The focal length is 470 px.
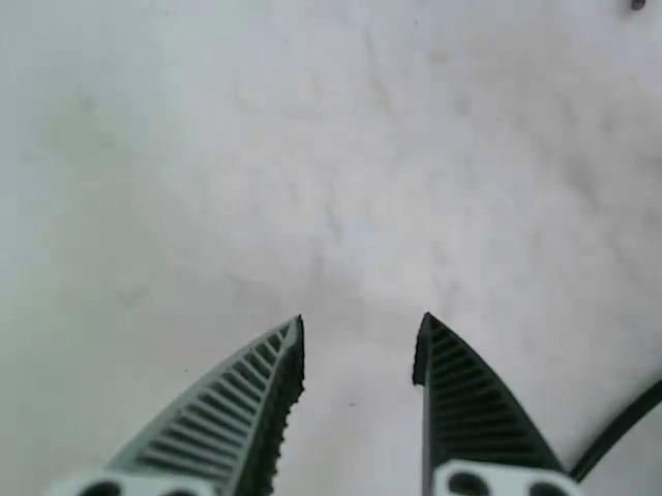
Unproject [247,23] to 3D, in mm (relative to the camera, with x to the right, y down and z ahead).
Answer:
(-29, -78, 161)

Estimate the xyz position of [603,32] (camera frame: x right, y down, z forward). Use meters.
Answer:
(0.084, -0.067, 0.144)

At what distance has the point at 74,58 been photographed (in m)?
0.175

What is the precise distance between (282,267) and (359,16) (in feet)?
0.285

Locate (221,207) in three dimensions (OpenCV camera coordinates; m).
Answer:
(-0.039, -0.015, 0.164)

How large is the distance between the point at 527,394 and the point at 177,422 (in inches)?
4.21

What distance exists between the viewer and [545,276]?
145 millimetres

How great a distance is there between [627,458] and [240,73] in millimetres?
176

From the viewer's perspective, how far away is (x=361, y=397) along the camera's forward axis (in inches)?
6.11

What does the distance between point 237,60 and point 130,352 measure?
111 millimetres

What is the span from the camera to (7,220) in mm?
181

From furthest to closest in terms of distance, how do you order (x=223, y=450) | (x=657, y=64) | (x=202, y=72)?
1. (x=202, y=72)
2. (x=657, y=64)
3. (x=223, y=450)

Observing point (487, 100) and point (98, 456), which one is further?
point (98, 456)

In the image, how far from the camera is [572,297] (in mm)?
144

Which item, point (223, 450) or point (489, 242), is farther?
point (489, 242)

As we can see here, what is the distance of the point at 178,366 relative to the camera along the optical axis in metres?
0.168

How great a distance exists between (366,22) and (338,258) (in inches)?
3.07

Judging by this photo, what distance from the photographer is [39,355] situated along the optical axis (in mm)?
179

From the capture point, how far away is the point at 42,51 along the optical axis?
0.583 feet

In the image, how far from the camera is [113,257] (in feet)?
0.566

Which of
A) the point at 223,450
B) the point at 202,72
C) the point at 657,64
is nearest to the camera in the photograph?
the point at 223,450

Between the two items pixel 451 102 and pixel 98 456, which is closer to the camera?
pixel 451 102

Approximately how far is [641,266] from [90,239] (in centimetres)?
18.6
